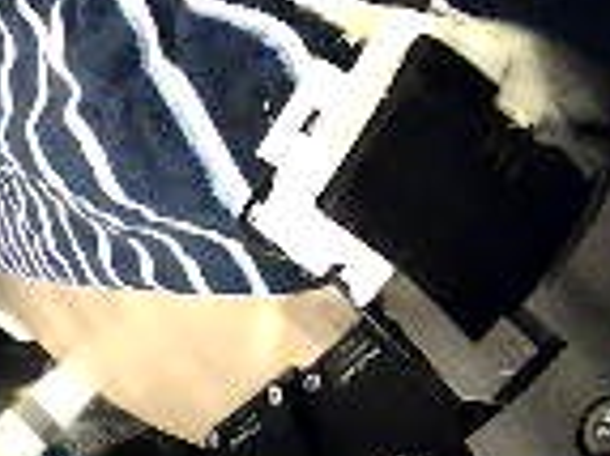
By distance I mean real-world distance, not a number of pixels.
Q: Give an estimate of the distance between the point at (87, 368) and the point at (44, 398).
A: 197 mm
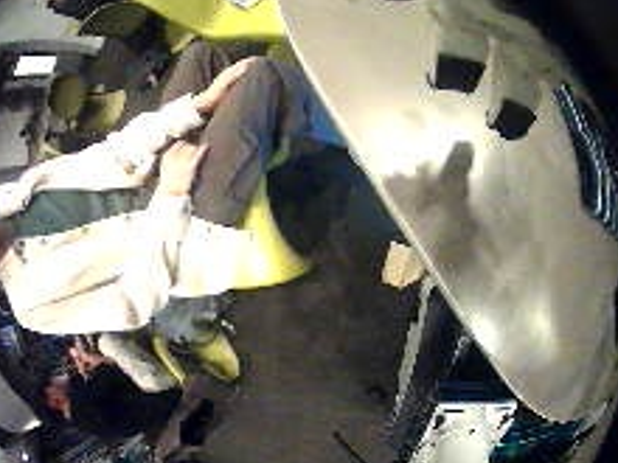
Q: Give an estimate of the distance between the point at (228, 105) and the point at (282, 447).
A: 2119 mm
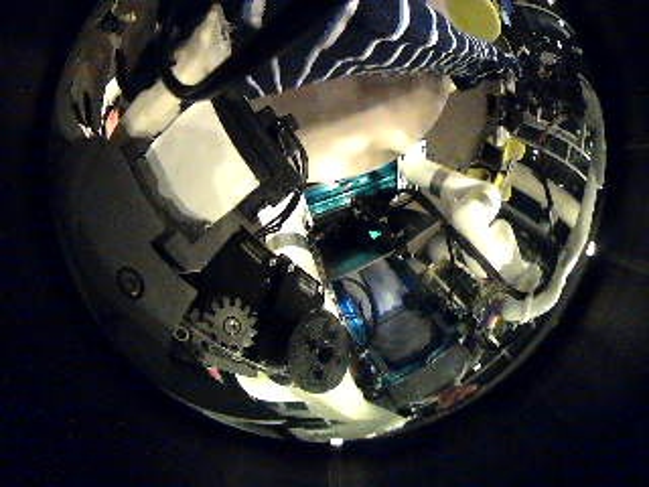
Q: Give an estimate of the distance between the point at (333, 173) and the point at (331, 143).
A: 73 mm
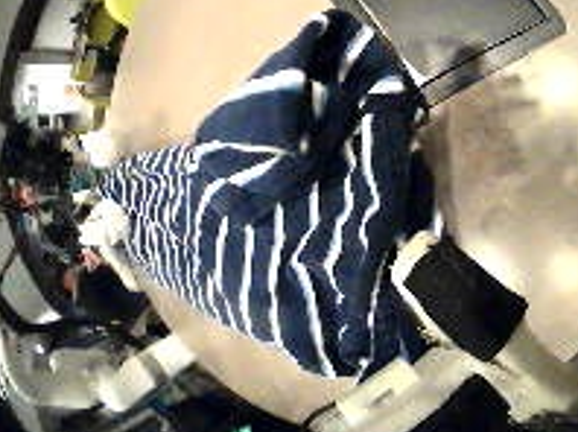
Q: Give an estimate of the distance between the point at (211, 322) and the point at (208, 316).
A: 11 mm
